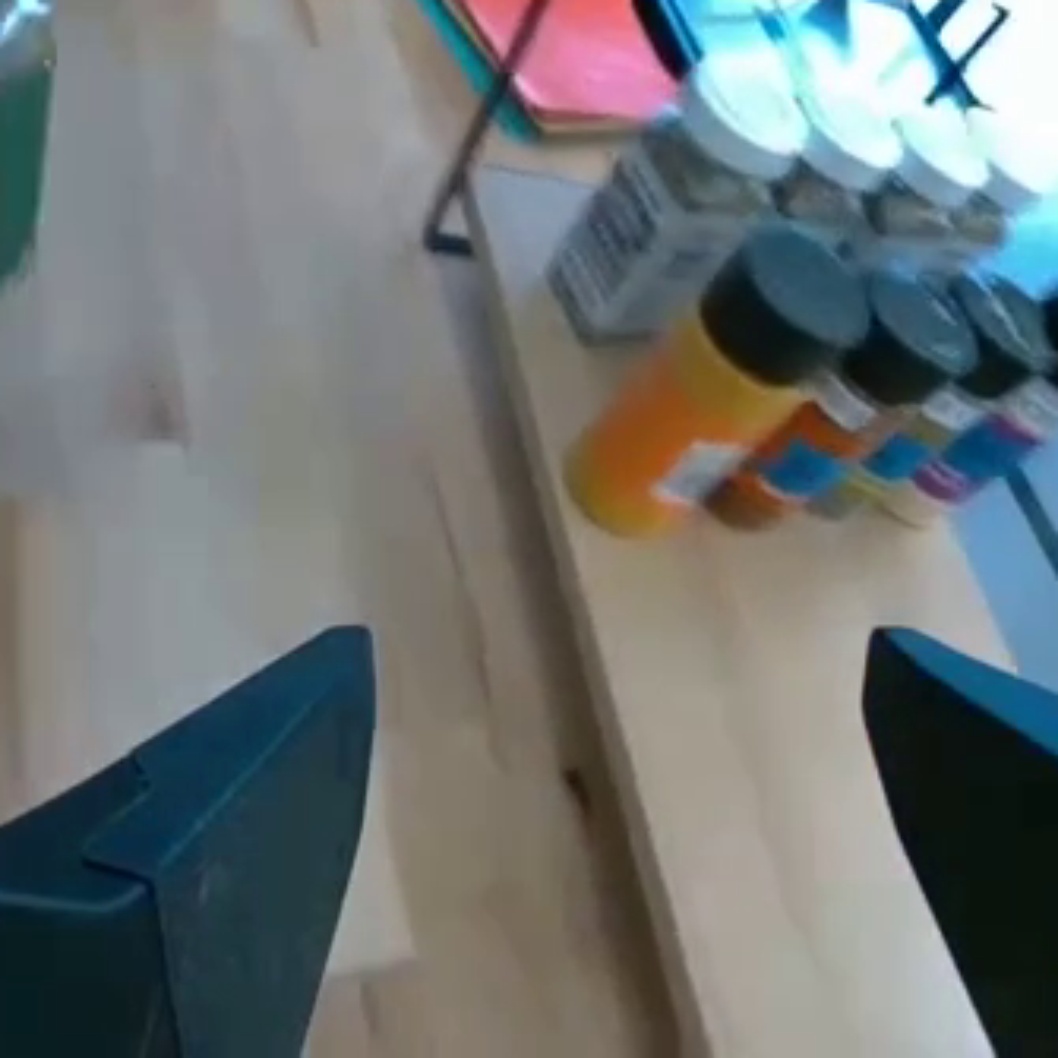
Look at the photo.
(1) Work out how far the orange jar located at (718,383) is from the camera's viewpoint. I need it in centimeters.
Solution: Approximately 29.8 centimeters.
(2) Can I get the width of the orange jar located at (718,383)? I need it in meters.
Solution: Approximately 0.042 meters.
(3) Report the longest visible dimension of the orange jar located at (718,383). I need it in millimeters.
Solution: Approximately 116 millimeters.
